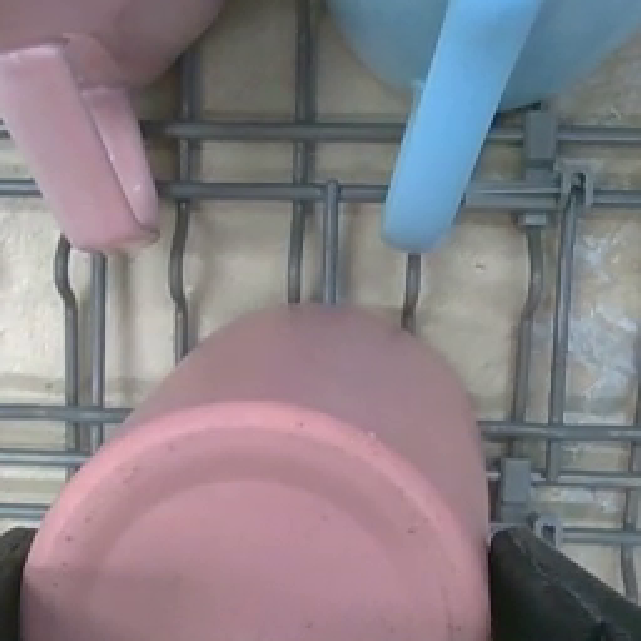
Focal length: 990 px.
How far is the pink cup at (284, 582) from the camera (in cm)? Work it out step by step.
Physical size ≈ 5.8 cm
Edge pixels: (23, 582), (487, 582)
Apparent size = 487 - 23 = 464 px
Depth = focal length × physical size / apparent size = 990 × 5.8 / 464 = 12.4 cm
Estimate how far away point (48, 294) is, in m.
0.259
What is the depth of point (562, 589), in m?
0.114
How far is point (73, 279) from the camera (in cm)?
25.7
